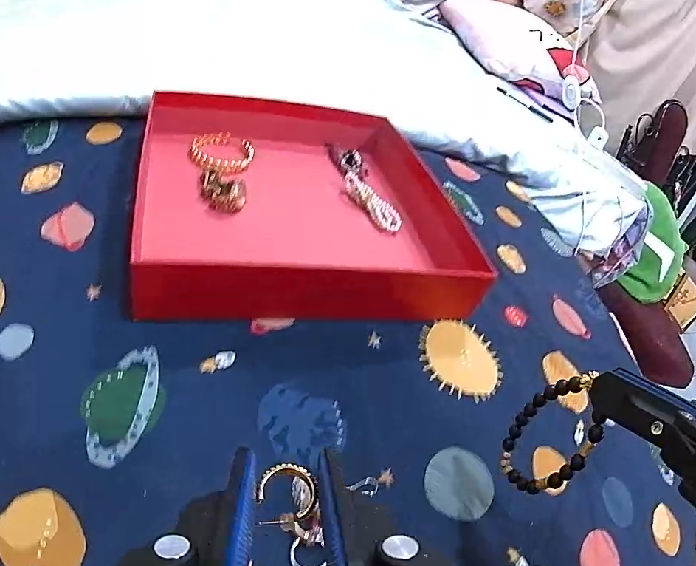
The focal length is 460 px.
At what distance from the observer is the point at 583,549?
242mm

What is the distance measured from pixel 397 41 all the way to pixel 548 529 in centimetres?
92.4

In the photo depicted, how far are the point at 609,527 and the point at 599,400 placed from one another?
178mm

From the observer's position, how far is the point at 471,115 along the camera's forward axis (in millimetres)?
644

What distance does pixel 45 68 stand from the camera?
0.378 metres

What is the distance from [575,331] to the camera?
40.2 centimetres

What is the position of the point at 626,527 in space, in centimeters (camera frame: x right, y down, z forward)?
(22.5, 17.4, 26.5)

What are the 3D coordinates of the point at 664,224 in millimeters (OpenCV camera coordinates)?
(943, -202, 1103)

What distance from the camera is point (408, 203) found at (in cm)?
42.6

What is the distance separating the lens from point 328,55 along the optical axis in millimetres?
625

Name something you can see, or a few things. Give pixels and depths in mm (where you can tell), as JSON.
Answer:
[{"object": "gold bracelet", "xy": [221, 151]}, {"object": "dark beaded bracelet", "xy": [544, 439]}, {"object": "shallow red tray", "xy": [308, 298], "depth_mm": 279}, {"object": "gold hoop earring", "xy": [286, 491]}, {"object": "pale chain", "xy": [370, 204]}, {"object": "gold ring", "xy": [223, 193]}]

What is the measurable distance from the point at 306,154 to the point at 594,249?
519mm

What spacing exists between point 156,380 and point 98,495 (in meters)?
0.073

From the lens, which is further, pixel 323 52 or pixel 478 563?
pixel 323 52

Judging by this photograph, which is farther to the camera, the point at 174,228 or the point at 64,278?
the point at 174,228

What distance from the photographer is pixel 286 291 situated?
0.268 m

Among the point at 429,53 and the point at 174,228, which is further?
the point at 429,53

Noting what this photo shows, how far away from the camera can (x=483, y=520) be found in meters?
0.237
